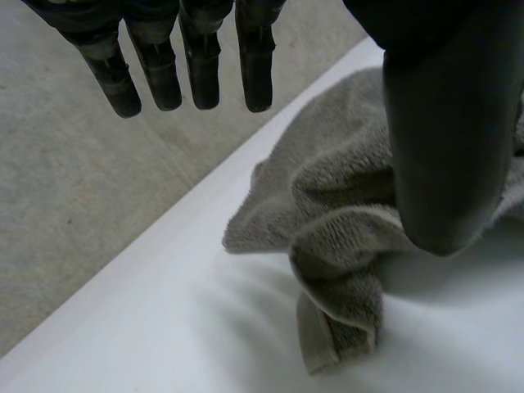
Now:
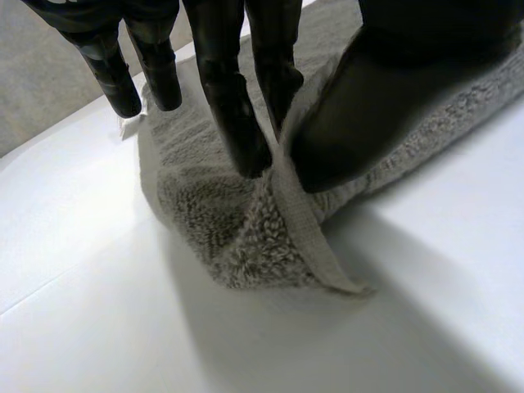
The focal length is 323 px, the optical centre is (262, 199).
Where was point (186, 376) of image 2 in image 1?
out of view
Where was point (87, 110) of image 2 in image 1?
[42, 333]
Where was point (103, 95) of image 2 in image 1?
[63, 304]
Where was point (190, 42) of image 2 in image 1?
[156, 221]
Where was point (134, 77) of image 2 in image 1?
[99, 274]
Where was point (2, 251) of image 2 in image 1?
out of view
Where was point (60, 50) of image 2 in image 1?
[8, 270]
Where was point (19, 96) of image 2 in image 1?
out of view
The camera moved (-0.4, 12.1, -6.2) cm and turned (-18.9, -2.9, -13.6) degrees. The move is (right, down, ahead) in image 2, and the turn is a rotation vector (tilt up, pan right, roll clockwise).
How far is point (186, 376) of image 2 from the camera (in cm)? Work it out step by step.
Same point in image 1: out of view, so can't triangulate
Depth ≈ 15.3 cm
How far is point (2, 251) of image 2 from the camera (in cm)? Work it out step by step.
Same point in image 1: out of view, so can't triangulate
Depth ≈ 27.3 cm
